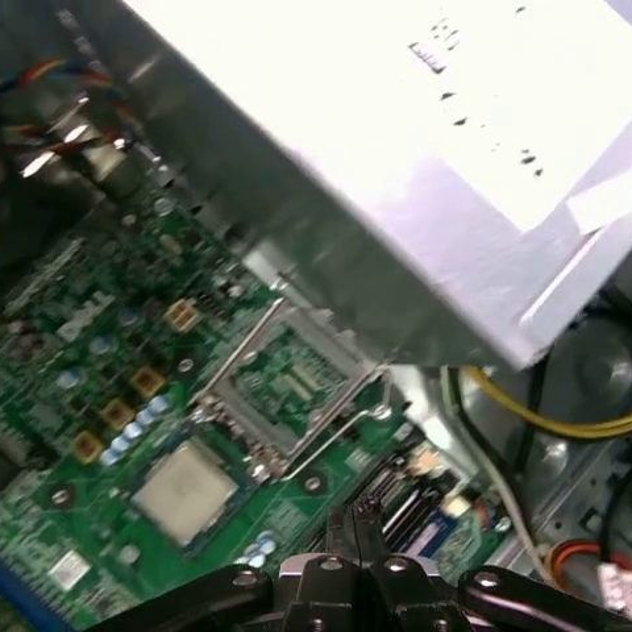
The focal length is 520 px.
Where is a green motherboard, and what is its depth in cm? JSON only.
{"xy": [148, 428], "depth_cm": 22.1}
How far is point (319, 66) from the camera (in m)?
0.09
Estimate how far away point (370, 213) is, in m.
0.09
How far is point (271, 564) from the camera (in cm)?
22.6
